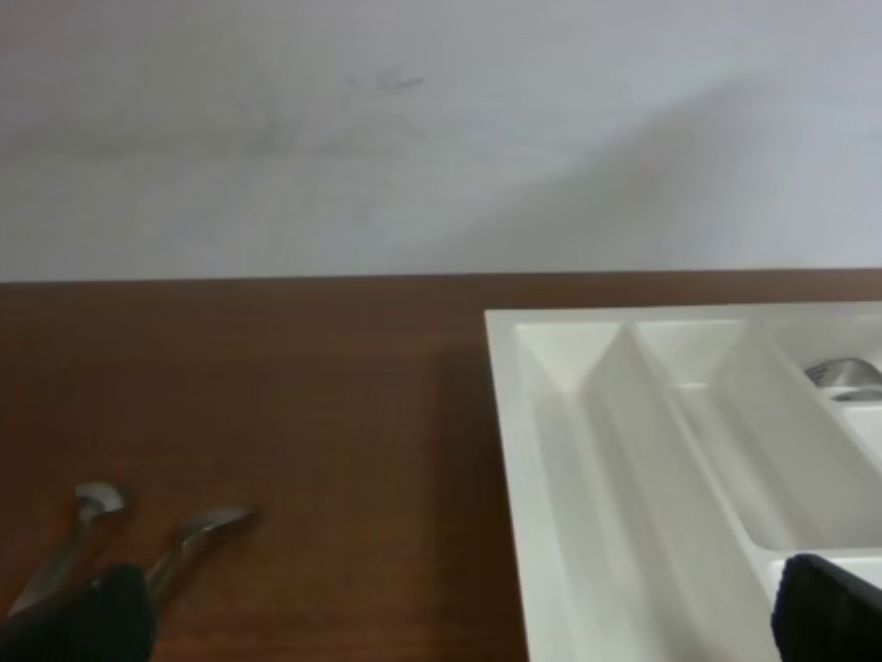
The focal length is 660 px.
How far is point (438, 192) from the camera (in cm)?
58.5
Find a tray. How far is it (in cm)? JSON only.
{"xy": [695, 467], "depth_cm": 31.0}
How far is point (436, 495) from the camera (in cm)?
36.1
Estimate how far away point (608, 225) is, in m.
0.60
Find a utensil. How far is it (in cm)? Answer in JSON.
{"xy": [102, 500], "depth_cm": 35.3}
